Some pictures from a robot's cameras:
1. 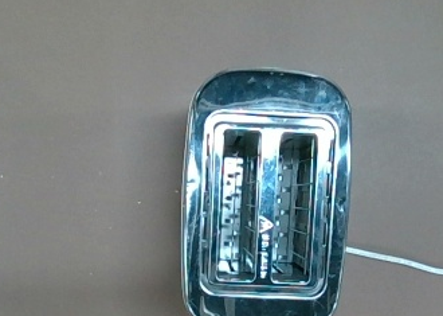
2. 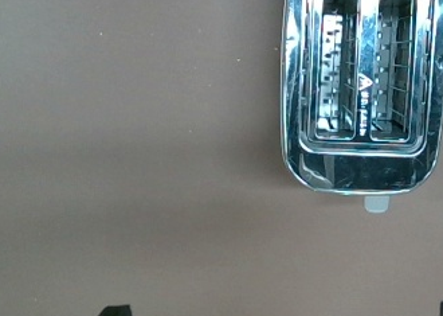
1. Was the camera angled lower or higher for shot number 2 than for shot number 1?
lower
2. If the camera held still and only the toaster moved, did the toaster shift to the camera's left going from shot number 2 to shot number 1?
yes
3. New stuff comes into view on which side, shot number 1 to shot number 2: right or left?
left
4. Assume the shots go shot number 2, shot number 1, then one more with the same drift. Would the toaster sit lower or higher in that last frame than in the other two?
lower
